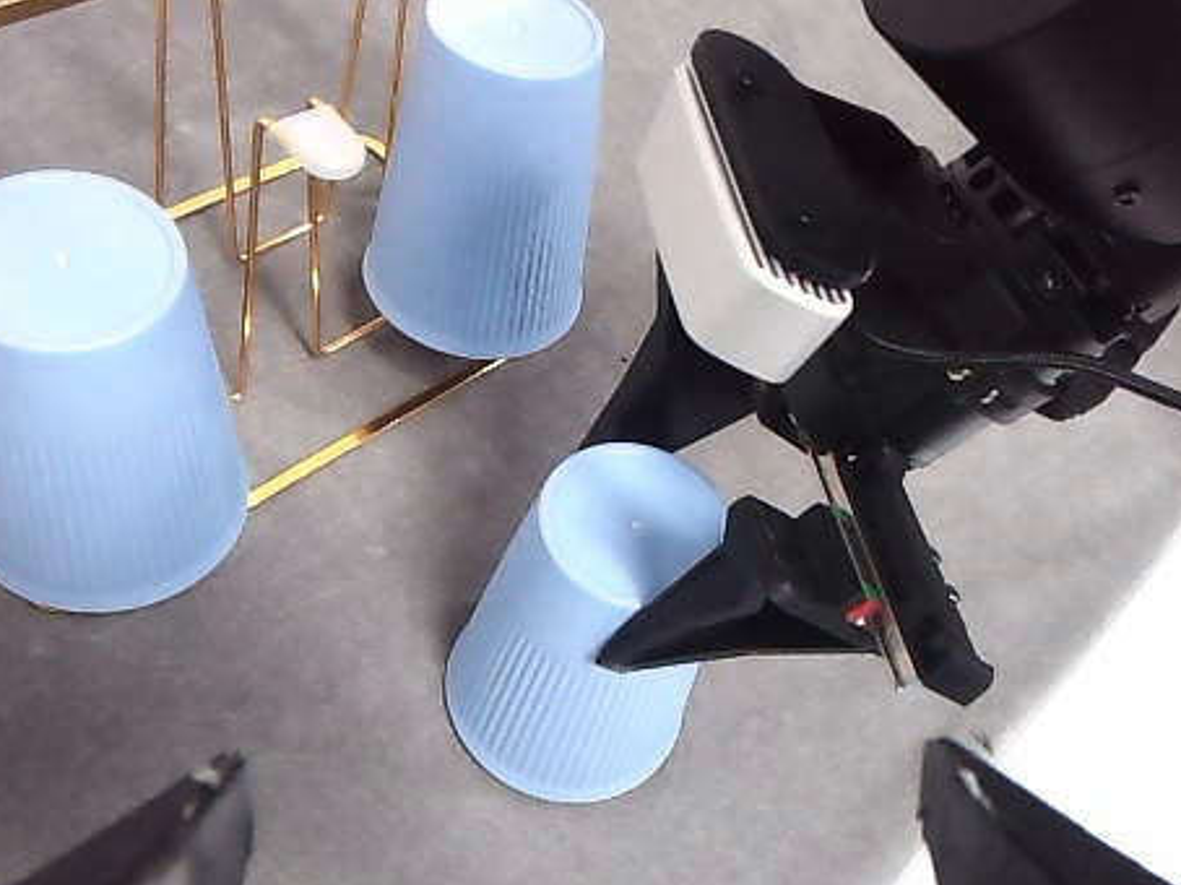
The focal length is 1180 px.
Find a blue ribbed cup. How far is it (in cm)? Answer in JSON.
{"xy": [485, 204], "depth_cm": 37.9}
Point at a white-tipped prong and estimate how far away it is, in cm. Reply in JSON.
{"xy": [318, 134], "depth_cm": 32.5}
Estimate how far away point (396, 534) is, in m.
0.432
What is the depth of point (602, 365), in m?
0.497
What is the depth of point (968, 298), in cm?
26.1
